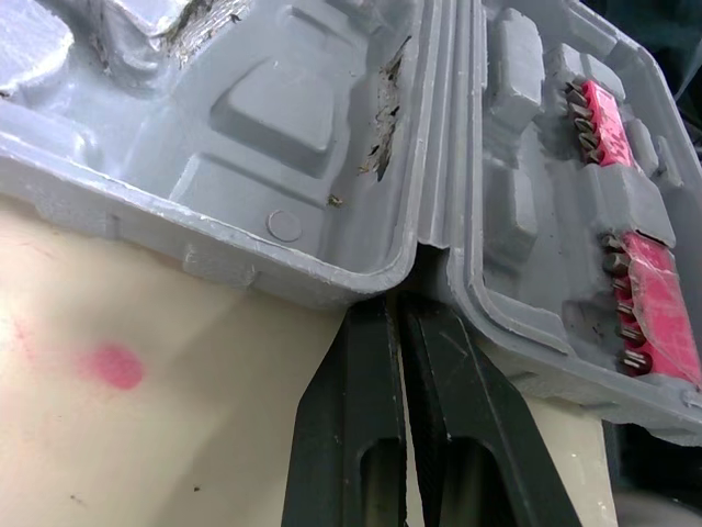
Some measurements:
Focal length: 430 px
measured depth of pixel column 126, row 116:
0.094 metres
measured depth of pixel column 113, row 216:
0.078 metres
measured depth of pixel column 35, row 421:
0.074 metres
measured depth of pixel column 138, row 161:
0.093 metres
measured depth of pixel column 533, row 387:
0.100 metres
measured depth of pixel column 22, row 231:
0.084 metres
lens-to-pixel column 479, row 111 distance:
0.116 metres
